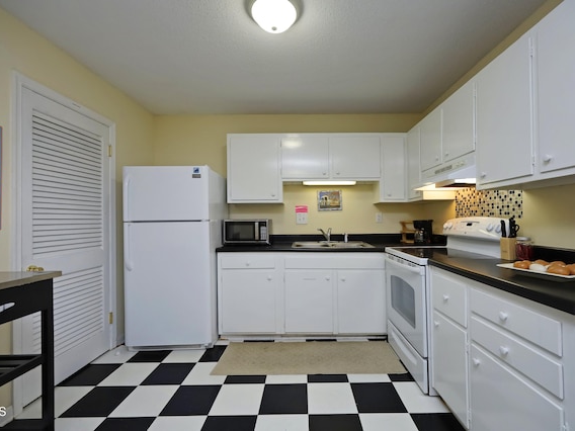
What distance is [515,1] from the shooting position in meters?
1.58

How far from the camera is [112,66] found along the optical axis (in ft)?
7.66

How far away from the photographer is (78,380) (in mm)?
2127

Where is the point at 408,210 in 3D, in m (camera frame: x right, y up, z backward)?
(1.42, 0.05, -3.31)

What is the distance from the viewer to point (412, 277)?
6.56ft

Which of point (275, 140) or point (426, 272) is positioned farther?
point (275, 140)

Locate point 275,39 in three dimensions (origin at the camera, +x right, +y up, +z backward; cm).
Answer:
(-8, 119, -195)

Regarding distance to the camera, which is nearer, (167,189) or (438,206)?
(167,189)

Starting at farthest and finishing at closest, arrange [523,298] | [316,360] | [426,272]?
[316,360] → [426,272] → [523,298]

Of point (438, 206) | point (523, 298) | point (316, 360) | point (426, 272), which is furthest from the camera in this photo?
point (438, 206)

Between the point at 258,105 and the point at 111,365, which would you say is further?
the point at 258,105

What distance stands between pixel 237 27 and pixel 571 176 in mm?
1974

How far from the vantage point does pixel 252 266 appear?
2.76 m

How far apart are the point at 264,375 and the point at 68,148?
2.22 m

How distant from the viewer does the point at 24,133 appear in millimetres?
1841

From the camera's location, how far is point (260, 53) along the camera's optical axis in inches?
83.1

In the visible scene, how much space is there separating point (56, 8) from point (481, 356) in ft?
9.58

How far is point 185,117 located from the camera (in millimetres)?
3411

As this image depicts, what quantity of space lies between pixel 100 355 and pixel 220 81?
101 inches

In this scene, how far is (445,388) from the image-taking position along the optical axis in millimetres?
1627

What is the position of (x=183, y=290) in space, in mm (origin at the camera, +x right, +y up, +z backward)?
(-905, -661, -2558)

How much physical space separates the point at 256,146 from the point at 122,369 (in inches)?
89.9

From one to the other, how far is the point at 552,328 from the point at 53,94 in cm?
296
